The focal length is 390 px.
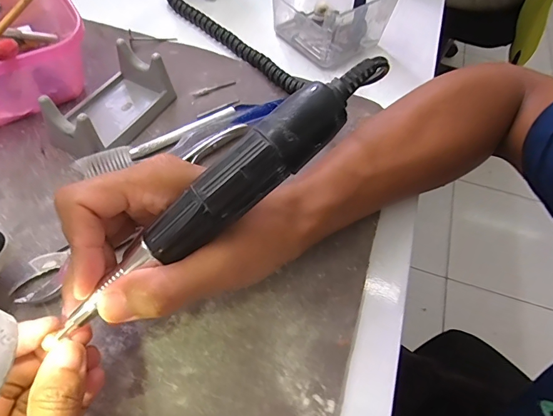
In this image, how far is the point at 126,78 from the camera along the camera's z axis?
1.129 feet

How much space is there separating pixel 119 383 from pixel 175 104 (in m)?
0.226

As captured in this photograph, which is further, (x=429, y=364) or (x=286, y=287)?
(x=429, y=364)

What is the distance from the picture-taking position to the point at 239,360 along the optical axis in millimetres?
226

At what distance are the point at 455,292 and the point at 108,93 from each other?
3.406 feet

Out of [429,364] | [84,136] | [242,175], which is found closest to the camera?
[242,175]

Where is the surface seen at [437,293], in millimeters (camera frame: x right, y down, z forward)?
(445, 236, 1088)

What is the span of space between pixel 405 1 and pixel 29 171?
43.5cm

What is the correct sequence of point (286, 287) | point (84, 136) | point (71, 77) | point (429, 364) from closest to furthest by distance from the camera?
point (286, 287)
point (84, 136)
point (71, 77)
point (429, 364)

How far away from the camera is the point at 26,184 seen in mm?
284

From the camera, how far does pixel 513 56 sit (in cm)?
117.1

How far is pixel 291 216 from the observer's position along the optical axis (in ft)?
0.719

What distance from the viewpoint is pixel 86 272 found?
0.171m

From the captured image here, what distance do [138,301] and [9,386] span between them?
81 millimetres

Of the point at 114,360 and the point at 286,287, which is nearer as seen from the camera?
the point at 114,360

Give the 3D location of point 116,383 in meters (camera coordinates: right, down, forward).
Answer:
(-0.087, 0.096, 0.215)

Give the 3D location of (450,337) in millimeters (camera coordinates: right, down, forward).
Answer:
(285, 212, 646)

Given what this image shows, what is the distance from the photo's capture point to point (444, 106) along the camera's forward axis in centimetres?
28.3

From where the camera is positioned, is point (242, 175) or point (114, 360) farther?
point (114, 360)

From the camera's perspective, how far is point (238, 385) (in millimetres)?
219

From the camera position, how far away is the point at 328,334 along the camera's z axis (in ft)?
0.787

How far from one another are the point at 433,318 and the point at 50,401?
3.478ft

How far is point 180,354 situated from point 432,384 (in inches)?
12.54
